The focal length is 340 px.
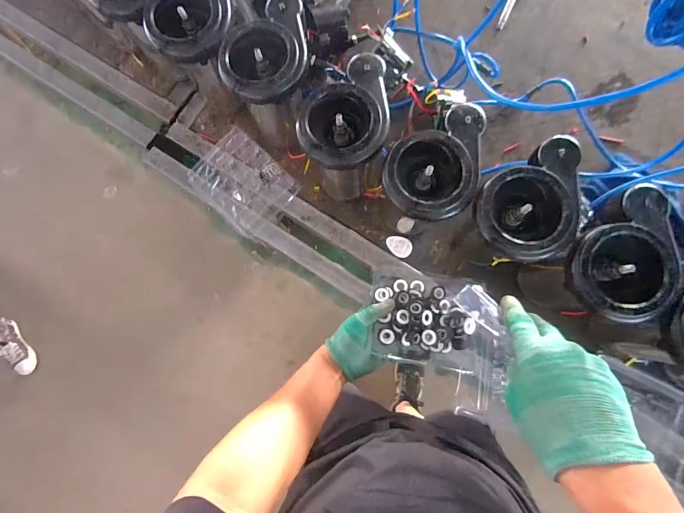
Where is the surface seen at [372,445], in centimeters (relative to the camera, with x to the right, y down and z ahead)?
(3.6, 22.2, 40.1)

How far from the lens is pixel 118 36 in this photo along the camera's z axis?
0.65 m

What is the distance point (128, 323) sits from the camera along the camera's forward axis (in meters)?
1.68

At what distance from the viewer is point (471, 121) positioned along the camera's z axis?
0.45 m

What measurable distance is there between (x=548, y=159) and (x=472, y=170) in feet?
0.32

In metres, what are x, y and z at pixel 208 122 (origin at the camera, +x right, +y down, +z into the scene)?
(-0.257, -0.258, 0.655)

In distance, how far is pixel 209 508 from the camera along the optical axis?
1.104 ft

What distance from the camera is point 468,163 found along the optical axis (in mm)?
436

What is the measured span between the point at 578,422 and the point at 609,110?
61.7 cm

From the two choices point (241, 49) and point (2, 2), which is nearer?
point (241, 49)

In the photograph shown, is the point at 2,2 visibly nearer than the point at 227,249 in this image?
Yes

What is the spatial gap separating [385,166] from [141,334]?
170.7cm

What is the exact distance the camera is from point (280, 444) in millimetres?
399

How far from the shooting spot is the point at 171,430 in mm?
1546

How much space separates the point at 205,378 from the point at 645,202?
1626mm

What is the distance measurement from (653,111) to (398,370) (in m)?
1.01

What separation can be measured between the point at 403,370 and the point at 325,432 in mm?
755

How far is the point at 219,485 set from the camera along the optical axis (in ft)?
1.18

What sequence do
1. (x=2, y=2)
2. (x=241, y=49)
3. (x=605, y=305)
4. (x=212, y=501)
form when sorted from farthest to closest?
(x=2, y=2) → (x=241, y=49) → (x=605, y=305) → (x=212, y=501)

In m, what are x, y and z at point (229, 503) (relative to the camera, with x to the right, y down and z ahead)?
(-0.115, 0.252, 0.349)

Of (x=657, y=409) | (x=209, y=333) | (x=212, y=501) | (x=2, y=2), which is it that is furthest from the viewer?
(x=209, y=333)

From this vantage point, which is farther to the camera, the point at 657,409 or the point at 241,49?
the point at 657,409

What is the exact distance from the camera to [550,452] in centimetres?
26.1
